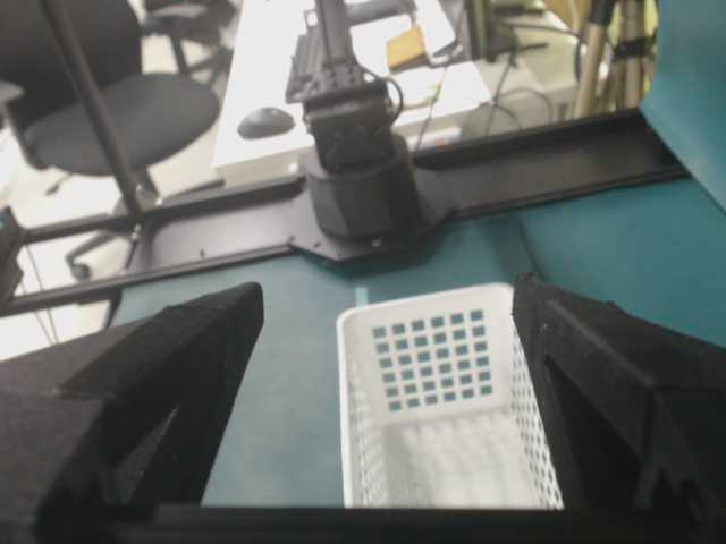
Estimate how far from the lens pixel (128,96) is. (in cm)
about 226.2 cm

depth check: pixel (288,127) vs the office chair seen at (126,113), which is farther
the office chair seen at (126,113)

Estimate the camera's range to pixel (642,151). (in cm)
about 92.3 cm

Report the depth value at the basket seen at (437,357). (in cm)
about 62.4 cm

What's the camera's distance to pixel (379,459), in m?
about 0.586 m

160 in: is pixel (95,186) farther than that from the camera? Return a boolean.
false

